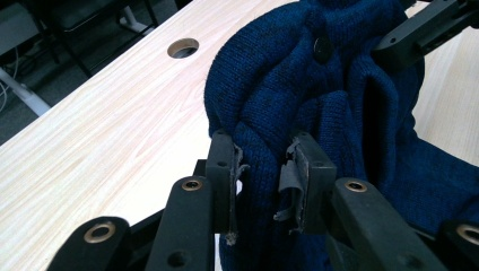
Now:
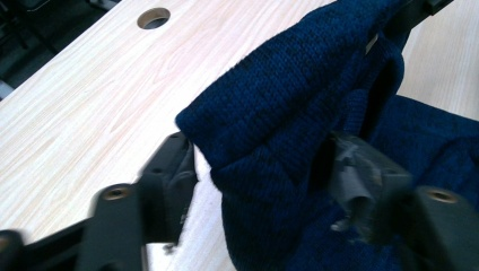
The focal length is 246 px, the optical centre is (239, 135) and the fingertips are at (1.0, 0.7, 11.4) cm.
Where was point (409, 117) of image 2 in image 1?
[431, 166]
